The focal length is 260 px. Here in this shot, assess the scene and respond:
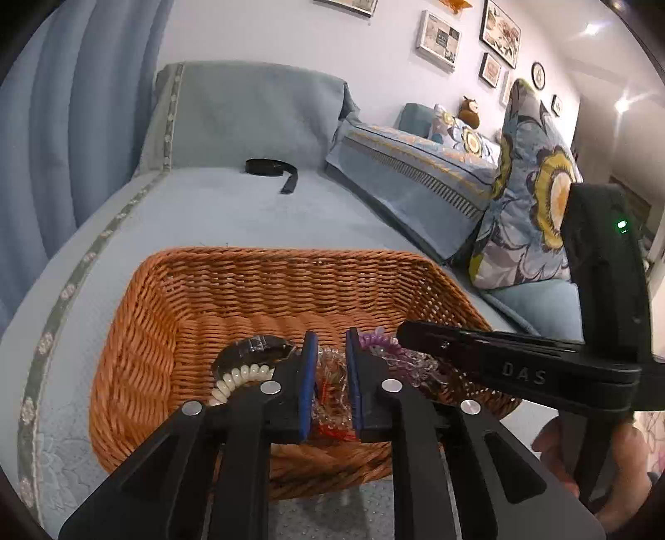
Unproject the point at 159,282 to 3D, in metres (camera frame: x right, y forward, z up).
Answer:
(-0.144, 0.179, -0.006)

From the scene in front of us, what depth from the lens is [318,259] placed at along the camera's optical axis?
236mm

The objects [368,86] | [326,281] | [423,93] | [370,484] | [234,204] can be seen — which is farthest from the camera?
[423,93]

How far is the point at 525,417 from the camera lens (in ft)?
0.607

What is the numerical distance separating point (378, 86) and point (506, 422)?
138.3cm

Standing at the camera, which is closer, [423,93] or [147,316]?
[147,316]

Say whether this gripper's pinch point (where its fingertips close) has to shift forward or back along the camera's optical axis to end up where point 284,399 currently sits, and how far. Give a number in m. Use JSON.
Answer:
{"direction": "back", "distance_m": 0.054}

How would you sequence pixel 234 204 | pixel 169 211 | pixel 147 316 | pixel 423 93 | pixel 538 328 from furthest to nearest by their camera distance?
pixel 423 93
pixel 234 204
pixel 169 211
pixel 538 328
pixel 147 316

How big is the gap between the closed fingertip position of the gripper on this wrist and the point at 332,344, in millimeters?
87

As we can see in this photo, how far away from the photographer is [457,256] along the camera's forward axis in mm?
447

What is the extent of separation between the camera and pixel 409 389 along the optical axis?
0.250ft

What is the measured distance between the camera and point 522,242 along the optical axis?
0.322 metres

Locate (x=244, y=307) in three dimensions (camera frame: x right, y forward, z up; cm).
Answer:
(-8.1, 22.5, -2.9)

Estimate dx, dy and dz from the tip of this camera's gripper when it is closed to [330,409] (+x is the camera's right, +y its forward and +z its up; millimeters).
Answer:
(-1, 3, -43)

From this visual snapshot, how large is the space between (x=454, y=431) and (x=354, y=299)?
0.646ft

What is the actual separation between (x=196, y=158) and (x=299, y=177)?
401 millimetres

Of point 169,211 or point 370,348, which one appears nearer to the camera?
point 370,348

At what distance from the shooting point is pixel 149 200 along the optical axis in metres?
0.461

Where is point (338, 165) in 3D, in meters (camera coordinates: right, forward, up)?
(0.025, 0.881, 0.405)

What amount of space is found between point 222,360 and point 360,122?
104.7cm

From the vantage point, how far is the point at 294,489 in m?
0.080

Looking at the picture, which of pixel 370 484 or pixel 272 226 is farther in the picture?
pixel 272 226

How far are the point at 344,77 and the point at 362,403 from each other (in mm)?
1313

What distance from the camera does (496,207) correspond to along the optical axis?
0.345 meters

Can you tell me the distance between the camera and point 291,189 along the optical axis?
640 millimetres

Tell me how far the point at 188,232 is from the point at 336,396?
0.347 metres

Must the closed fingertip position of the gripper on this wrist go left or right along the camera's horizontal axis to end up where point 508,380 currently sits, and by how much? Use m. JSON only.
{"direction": "right", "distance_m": 0.068}
